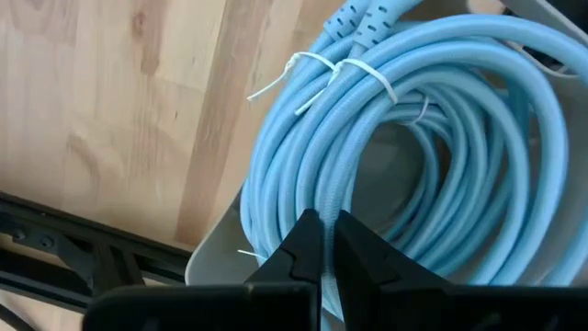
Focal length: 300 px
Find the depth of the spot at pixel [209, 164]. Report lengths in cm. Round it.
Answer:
About 21cm
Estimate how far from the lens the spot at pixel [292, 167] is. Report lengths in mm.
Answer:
About 101mm
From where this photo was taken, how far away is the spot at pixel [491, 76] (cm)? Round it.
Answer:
About 11cm
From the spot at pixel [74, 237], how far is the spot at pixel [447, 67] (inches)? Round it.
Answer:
About 10in
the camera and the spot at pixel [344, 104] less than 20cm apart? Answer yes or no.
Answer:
Yes
